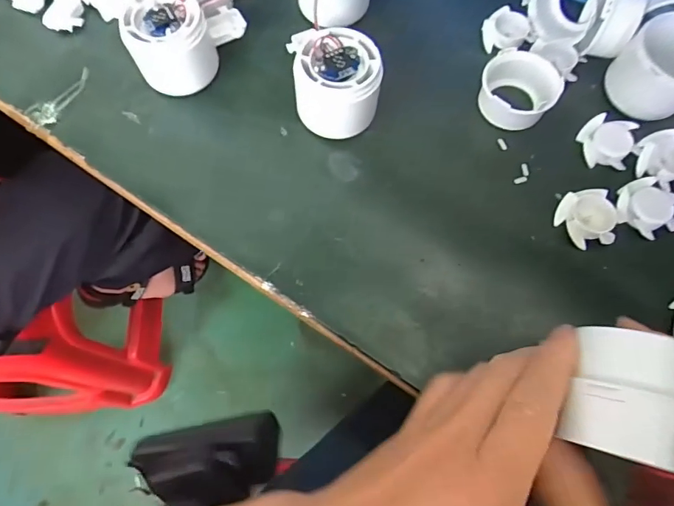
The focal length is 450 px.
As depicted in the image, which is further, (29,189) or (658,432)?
(29,189)

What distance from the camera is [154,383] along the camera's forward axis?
0.943 metres

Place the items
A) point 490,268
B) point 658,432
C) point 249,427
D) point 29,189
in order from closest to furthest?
1. point 658,432
2. point 249,427
3. point 490,268
4. point 29,189

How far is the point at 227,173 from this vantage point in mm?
325

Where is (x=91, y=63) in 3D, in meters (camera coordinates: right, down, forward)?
(-0.197, -0.152, 0.361)

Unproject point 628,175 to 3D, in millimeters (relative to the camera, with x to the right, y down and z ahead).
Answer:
(206, -55, 318)

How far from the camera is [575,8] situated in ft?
1.197

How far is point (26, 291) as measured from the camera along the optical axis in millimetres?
507

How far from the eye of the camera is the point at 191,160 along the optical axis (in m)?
0.328

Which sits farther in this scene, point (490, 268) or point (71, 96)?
point (71, 96)

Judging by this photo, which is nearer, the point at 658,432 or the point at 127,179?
the point at 658,432

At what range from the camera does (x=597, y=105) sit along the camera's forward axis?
1.090 feet

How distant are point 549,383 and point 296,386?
0.749 meters

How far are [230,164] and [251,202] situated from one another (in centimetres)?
3.4

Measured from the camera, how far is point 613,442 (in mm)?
163

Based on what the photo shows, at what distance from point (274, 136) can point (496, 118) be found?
161 mm

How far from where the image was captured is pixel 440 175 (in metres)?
0.328

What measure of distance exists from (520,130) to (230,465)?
29.3 cm

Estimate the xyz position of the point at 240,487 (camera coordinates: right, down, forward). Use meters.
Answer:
(-0.045, 0.109, 0.208)

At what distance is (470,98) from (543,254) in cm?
13.1

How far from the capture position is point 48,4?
0.372m

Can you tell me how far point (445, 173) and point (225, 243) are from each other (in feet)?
0.545

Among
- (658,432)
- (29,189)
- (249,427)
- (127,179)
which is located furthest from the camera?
(29,189)
